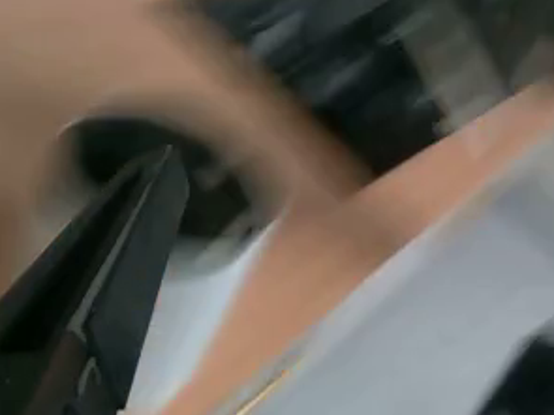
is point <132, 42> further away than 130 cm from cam no
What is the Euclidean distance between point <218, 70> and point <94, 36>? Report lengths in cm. 16.8 cm
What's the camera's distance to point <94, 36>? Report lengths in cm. 82.6 cm
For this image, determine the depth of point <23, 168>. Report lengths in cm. 64.3 cm
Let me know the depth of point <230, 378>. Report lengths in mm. 586 mm
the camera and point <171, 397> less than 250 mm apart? no
